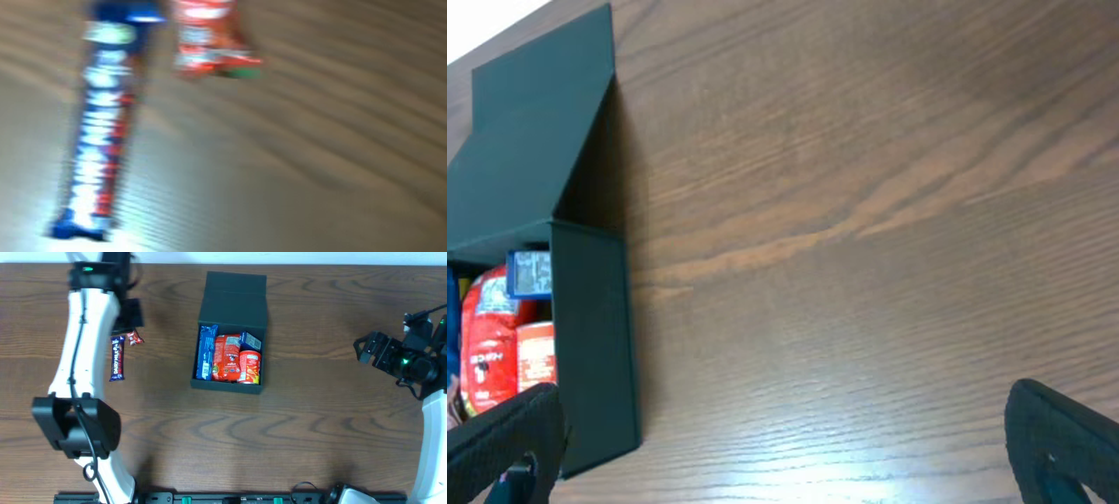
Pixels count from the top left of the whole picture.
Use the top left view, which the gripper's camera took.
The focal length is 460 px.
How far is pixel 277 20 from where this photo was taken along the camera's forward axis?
0.879 ft

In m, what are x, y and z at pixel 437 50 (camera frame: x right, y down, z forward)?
(0.113, -0.040, 0.271)

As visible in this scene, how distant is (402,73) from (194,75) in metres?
0.11

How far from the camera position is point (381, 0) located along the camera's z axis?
268 millimetres

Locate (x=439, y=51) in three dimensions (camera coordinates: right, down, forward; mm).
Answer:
(114, -39, 272)

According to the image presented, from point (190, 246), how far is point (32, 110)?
13.1cm

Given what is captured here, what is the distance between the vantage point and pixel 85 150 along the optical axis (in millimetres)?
256

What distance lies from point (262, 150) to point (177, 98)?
0.192 ft

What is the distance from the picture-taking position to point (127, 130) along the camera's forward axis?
0.871 feet

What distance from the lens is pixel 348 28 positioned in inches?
10.60

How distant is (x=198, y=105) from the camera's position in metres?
0.27

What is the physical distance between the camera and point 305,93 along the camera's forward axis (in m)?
0.27

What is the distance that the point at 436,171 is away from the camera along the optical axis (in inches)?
11.02

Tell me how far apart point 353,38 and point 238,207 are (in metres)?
0.12
